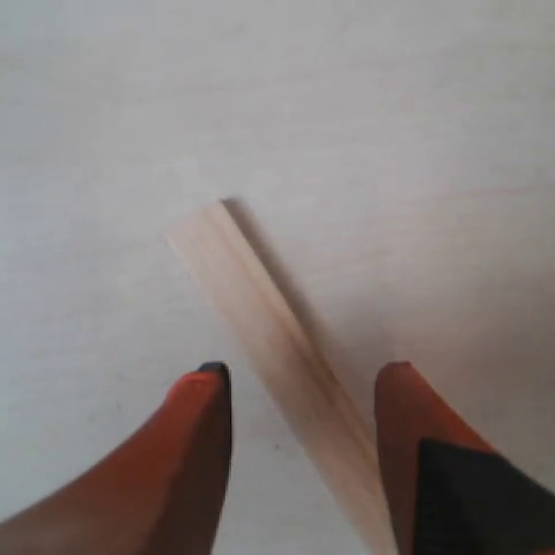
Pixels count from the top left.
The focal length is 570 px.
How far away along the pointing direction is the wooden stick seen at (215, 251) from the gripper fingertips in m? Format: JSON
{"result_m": 0.048}
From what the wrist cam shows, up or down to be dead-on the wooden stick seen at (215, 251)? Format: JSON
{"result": "up"}
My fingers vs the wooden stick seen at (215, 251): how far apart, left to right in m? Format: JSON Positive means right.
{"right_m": -0.026}
